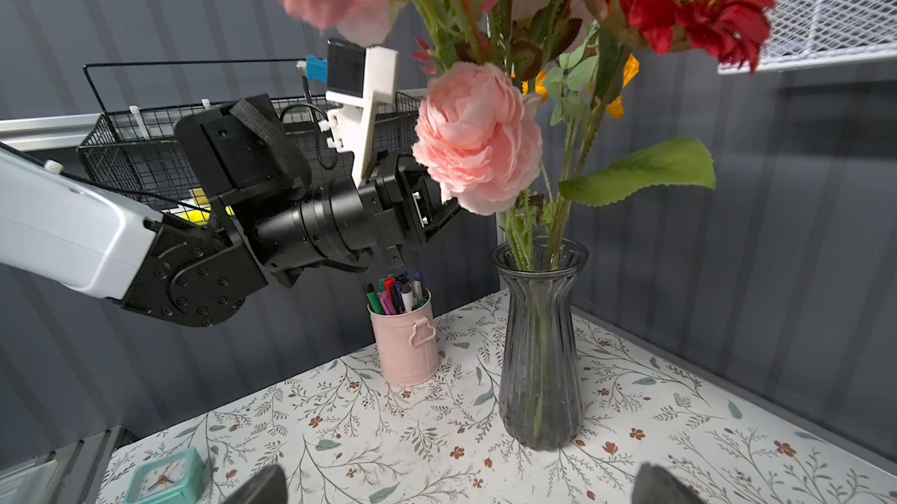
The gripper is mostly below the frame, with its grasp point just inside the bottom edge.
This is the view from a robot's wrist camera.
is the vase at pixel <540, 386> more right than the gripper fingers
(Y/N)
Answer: Y.
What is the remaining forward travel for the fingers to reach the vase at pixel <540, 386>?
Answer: Roughly 23.8 cm.
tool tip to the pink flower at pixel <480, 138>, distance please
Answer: Roughly 15.2 cm.
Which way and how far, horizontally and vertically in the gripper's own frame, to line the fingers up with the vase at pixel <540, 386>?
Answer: Right: 7.8 cm; down: 18.0 cm.
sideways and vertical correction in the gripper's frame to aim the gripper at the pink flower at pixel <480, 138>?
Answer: Right: 0.5 cm; up: 6.7 cm.
